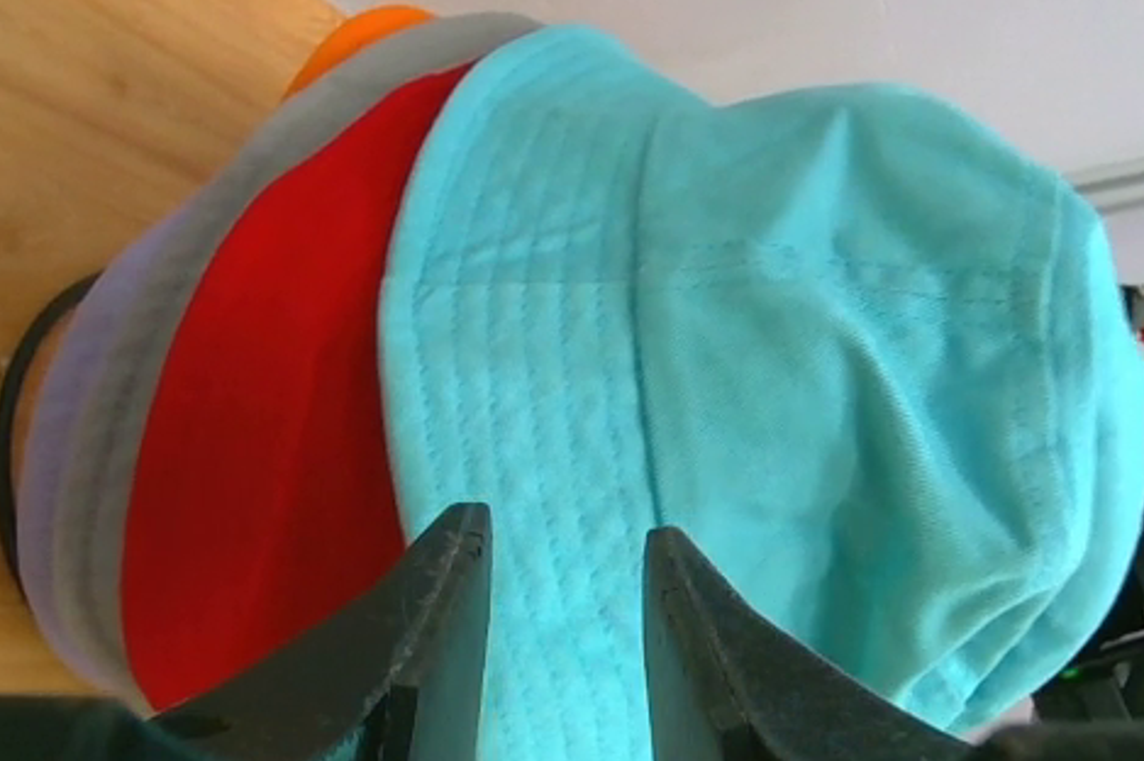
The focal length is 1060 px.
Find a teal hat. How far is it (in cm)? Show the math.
Pixel: (754, 332)
Edge pixels: (408, 526), (1135, 344)
Apparent size = √((1135 - 408)² + (526 - 344)²) = 749 px
True size ≈ 14.7 cm
Distance = focal length · true size / apparent size = 1060 · 14.7 / 749 = 20.8 cm
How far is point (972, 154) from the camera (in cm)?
20.6
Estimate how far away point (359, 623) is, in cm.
10.0
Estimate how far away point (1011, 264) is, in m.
0.196
